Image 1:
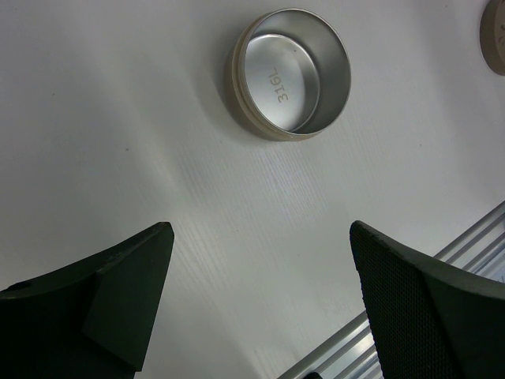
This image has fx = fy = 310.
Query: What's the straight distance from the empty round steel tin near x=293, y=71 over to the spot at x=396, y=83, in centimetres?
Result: roughly 14.7 cm
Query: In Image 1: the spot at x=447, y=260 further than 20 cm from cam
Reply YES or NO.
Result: YES
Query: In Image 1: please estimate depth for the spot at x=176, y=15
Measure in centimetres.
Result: It's about 27.7 cm away.
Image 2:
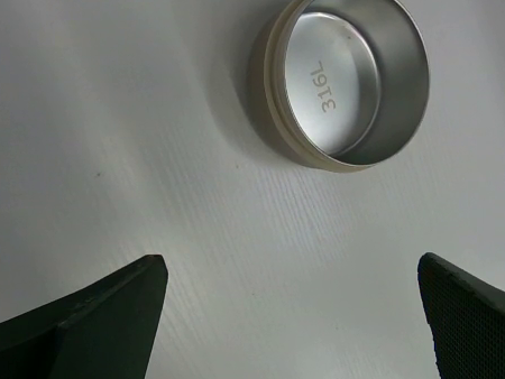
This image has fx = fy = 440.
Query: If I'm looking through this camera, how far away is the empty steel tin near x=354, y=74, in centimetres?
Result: The empty steel tin near x=354, y=74 sits about 31.8 cm away.
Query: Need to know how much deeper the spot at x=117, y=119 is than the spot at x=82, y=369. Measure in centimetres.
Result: Something like 17.1 cm.
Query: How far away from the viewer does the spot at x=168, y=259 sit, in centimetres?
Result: It's about 28.3 cm away.
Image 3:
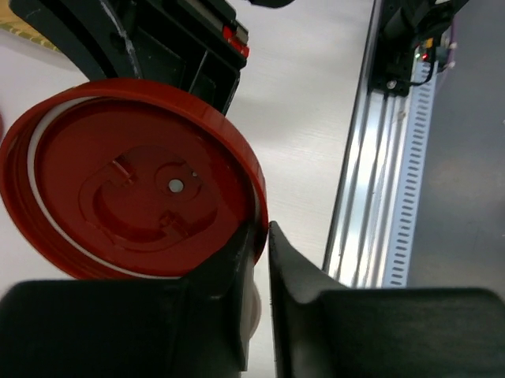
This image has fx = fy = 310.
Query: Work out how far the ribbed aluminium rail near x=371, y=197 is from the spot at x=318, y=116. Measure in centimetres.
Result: Around 15.5 cm, point to point.
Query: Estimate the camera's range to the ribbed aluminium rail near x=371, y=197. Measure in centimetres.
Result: The ribbed aluminium rail near x=371, y=197 sits about 49.0 cm away.
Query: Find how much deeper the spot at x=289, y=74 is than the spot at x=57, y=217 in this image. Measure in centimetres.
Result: My estimate is 34.3 cm.
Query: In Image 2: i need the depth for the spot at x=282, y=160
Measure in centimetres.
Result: Approximately 30.7 cm.
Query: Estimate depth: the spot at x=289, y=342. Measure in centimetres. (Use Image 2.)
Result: Its depth is about 32.1 cm.
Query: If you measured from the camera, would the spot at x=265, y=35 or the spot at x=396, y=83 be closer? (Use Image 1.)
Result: The spot at x=265, y=35.
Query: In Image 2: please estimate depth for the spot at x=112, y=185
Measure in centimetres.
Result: 26.7 cm or so.
